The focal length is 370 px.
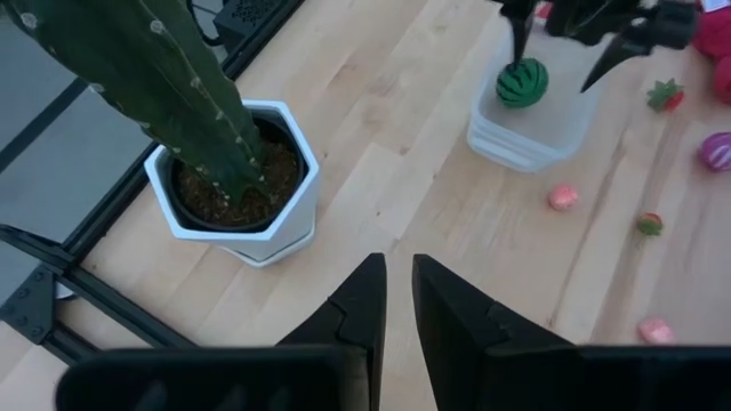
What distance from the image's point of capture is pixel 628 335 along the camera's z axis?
40.2 centimetres

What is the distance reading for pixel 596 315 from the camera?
0.408 meters

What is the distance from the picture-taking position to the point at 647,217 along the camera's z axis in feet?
1.418

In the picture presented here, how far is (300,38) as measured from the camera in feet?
1.714

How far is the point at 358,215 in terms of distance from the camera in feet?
1.444

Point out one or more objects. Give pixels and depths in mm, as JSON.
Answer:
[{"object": "pot", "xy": [239, 211], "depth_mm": 310}]

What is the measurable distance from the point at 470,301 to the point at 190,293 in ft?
1.325

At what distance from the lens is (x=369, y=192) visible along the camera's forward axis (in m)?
0.450

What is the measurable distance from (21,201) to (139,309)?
1354mm

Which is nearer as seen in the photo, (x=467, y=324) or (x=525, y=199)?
(x=467, y=324)

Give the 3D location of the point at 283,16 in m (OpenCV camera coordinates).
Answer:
(-0.121, -0.276, 0.525)

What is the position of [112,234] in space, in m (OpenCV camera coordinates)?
(-0.297, 0.029, 0.426)

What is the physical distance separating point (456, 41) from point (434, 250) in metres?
0.309

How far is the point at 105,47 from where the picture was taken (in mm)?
149

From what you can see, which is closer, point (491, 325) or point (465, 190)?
point (491, 325)

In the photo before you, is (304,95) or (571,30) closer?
(571,30)

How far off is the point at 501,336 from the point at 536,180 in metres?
0.444

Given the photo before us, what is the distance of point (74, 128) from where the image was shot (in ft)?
4.593
